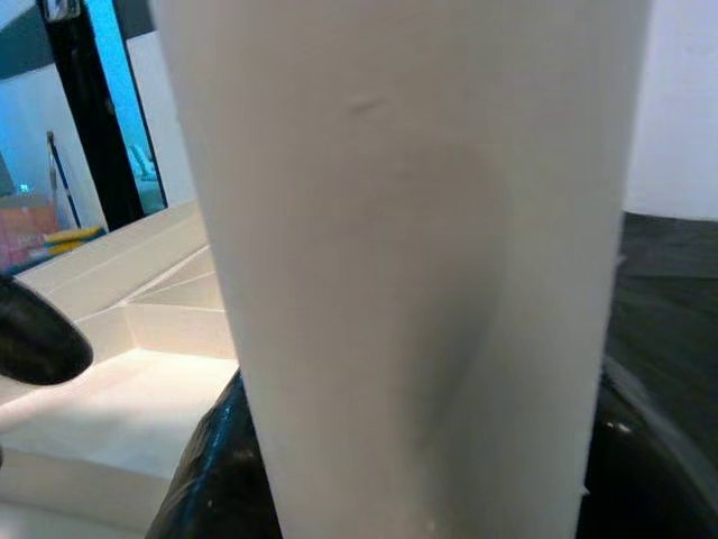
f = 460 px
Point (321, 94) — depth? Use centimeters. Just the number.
4
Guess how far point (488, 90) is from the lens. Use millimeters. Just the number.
40
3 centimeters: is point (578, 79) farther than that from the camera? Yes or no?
Yes
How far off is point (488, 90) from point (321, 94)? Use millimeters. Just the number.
15
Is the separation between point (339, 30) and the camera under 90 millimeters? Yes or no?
Yes
